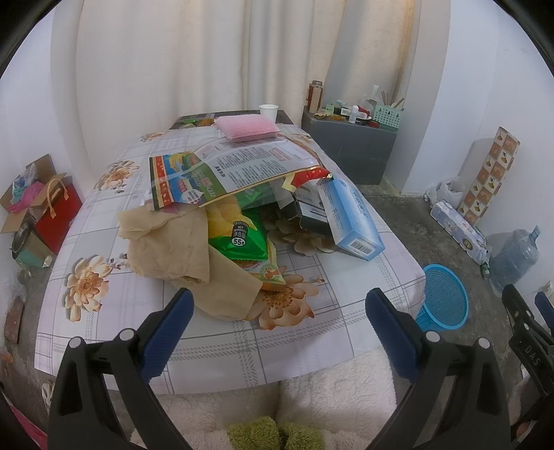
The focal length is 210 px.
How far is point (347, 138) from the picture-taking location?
1027mm

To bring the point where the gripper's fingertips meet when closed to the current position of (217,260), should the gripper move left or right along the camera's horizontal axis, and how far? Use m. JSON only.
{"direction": "left", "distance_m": 0.058}

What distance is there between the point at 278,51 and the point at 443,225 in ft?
4.53

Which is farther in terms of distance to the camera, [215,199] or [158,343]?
[215,199]

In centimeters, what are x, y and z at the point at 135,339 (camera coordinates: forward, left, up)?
(6.1, 5.4, -4.0)

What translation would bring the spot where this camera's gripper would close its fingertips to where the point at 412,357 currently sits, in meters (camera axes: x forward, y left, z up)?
(-0.074, -0.050, -0.011)

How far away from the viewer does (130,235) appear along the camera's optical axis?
185 millimetres

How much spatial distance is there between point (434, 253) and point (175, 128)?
1372mm

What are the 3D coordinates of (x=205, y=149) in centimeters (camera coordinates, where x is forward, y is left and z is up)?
(29.2, 10.8, 12.6)

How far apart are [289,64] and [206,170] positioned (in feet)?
3.13

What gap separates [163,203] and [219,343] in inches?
6.21

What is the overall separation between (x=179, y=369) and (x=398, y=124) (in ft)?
4.66

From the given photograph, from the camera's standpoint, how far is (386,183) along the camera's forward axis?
1333 millimetres

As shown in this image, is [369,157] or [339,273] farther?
[369,157]

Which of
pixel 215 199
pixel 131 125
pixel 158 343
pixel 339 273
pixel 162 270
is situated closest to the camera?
pixel 158 343

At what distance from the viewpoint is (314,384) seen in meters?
0.19

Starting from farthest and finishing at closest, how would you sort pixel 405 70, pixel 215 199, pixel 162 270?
1. pixel 405 70
2. pixel 215 199
3. pixel 162 270

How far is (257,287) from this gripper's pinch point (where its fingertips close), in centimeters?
8.1

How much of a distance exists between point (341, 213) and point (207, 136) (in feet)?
1.59

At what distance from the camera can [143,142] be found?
0.55 meters

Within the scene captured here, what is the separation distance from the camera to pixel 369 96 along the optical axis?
0.99 meters

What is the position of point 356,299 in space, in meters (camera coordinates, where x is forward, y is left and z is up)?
(0.233, -0.095, -0.079)

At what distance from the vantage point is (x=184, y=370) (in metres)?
0.17

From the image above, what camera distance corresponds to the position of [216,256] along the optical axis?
8.06 inches

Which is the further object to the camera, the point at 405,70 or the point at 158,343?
the point at 405,70

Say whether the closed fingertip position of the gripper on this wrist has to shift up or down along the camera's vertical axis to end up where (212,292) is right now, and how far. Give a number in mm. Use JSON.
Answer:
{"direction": "down", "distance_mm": 24}

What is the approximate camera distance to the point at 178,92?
0.79 meters
